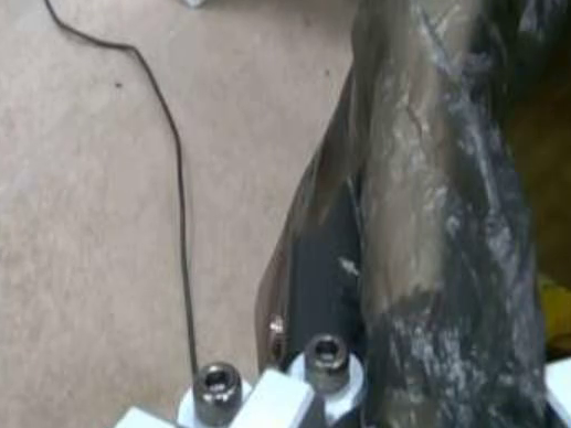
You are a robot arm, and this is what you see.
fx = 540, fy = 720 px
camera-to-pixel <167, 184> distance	0.698m
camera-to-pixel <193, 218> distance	0.666m
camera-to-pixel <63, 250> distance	0.661m
